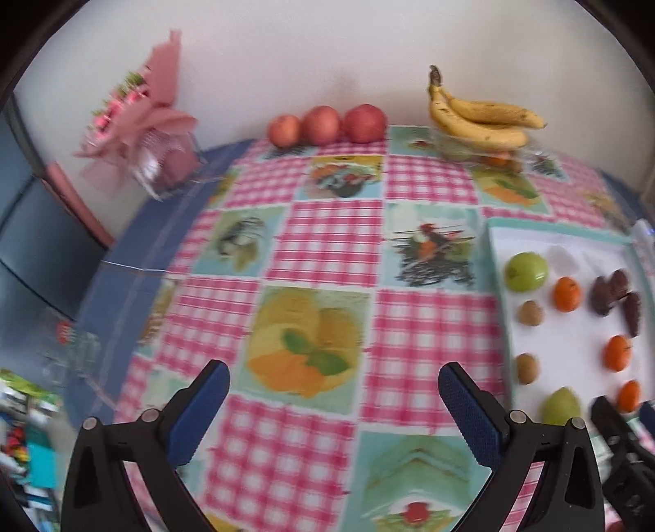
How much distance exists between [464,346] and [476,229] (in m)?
0.141

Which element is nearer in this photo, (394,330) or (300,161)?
(394,330)

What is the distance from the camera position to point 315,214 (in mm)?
305

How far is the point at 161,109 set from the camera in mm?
280

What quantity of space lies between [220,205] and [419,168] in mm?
312

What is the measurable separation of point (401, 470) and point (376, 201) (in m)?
0.285

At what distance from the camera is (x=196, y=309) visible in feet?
0.868

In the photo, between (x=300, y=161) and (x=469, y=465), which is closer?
(x=469, y=465)

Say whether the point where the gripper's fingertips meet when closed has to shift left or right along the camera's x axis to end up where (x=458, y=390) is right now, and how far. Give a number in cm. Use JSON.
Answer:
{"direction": "right", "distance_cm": 4.9}

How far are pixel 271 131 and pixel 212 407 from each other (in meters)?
0.467

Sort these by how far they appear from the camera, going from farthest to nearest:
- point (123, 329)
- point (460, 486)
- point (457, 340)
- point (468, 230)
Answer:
point (123, 329), point (468, 230), point (457, 340), point (460, 486)

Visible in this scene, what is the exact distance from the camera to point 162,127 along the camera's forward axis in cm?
26.6

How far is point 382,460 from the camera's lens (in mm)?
157

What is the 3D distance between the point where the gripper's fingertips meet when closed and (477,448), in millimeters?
87

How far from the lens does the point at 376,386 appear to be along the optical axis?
0.627 ft

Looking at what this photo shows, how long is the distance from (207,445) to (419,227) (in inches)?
12.41

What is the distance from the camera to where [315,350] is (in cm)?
21.7

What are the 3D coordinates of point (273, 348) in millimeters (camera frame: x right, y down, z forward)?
(-54, 55, 224)

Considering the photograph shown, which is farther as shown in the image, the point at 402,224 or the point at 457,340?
the point at 402,224

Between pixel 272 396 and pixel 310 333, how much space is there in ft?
0.220

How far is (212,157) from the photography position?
0.491 meters

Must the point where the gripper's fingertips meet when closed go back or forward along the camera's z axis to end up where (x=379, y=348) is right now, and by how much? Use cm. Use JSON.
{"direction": "forward", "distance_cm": 7.7}

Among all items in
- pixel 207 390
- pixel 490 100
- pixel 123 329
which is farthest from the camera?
pixel 490 100

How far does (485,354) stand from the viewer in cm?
18.3

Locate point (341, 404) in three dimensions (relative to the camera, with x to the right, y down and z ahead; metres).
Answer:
(0.008, 0.094, 0.188)

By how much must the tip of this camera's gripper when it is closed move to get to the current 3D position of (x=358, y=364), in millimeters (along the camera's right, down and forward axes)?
(22, 29, 73)

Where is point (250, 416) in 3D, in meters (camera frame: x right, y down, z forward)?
(-0.072, 0.113, 0.193)
